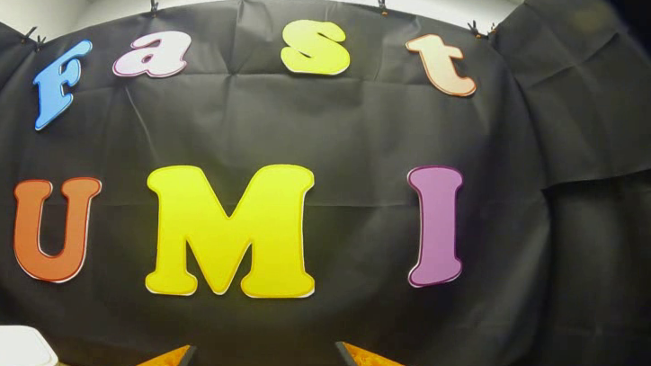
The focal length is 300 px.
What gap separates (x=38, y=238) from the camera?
1.332 ft

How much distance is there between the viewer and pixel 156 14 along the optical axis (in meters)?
0.657

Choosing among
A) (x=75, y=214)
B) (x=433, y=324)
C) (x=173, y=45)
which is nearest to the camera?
(x=75, y=214)

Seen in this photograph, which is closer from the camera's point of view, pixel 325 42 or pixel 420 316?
pixel 420 316

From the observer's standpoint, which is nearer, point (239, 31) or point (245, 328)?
point (245, 328)

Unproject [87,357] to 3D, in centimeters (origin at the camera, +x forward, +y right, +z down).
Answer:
(38.2, -55.8, 46.9)

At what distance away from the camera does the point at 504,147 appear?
2.297 ft

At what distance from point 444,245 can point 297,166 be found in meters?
0.373

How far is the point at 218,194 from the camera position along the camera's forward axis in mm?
534

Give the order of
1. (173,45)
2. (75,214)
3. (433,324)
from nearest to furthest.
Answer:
(75,214) < (433,324) < (173,45)

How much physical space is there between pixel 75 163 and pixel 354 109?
0.683m

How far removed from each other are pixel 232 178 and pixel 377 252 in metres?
0.335

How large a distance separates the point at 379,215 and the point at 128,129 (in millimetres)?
601

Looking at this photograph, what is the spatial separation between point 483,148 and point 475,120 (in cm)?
9.7

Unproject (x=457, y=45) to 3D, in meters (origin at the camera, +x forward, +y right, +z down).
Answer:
(0.820, 0.487, -0.556)

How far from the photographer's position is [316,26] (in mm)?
743

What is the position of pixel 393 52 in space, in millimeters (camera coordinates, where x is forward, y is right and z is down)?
(758, 219, -441)

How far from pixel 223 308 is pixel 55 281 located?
0.422m

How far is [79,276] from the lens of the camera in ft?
1.365

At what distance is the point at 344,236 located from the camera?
0.554 meters

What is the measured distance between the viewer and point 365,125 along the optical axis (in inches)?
25.47

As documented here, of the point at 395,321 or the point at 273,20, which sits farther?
the point at 273,20

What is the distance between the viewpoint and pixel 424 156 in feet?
2.120
